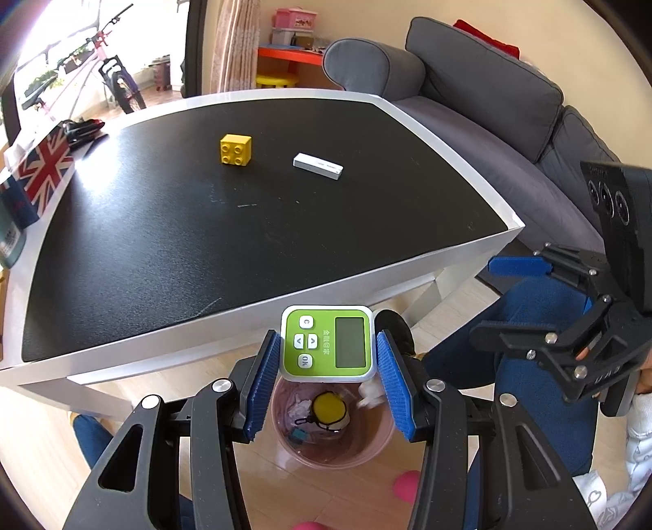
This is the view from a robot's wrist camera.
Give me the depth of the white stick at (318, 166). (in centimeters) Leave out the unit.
27
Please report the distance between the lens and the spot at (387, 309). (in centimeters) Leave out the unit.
69
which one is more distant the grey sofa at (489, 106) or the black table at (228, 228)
grey sofa
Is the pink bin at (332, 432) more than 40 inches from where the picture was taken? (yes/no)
No
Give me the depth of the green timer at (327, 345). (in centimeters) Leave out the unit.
12
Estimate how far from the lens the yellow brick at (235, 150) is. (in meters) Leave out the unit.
0.24
